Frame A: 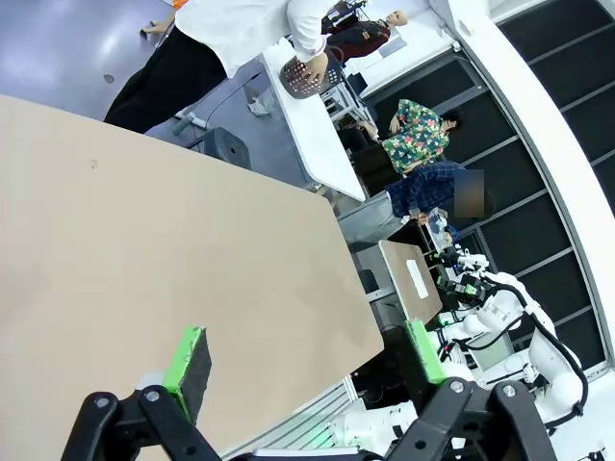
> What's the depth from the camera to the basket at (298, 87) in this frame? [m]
About 1.536m.
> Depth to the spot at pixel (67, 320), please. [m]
0.365m.
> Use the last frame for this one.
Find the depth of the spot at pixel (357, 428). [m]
0.936m from the camera.
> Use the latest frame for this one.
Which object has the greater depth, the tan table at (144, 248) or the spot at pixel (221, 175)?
The spot at pixel (221, 175) is the farther one.
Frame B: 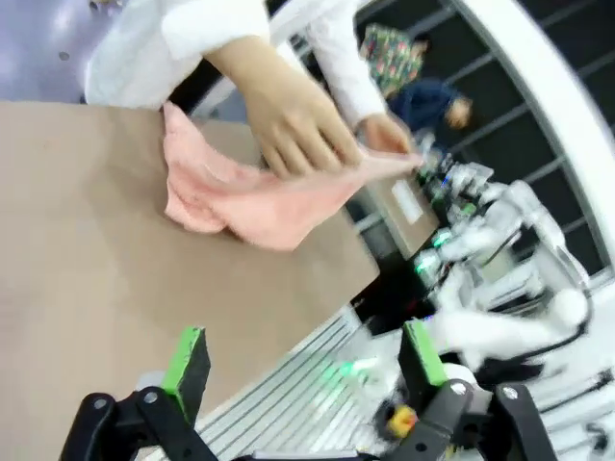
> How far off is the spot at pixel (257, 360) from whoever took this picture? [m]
About 0.606m.
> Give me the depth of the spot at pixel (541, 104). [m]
About 3.393m.
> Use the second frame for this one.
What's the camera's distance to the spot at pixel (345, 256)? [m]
Depth: 1.065m.
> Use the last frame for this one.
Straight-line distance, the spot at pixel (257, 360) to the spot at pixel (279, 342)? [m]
Approximately 0.079m.
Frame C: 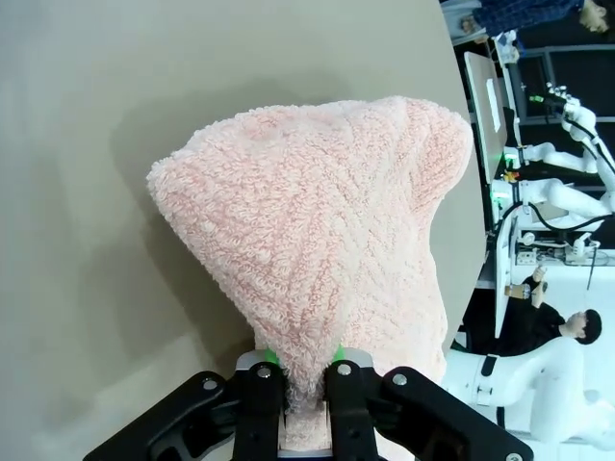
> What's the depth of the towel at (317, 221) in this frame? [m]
That's 0.124m.
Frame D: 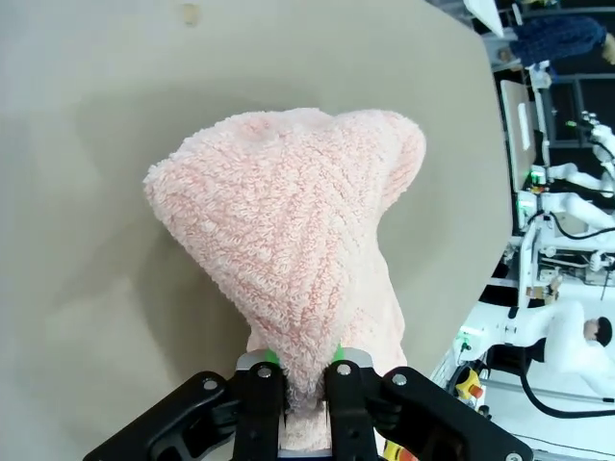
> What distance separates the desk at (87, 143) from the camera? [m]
It's roughly 0.159m from the lens.
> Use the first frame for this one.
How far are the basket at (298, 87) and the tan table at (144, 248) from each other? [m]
It's about 1.246m.
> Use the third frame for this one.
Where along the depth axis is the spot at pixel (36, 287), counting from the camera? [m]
Maybe 0.099m.
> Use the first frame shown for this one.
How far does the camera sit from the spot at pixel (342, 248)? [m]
About 1.224m.
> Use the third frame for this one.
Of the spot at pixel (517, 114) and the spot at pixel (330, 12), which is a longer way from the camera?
The spot at pixel (517, 114), by depth.
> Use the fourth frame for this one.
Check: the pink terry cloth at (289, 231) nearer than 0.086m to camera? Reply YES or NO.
NO
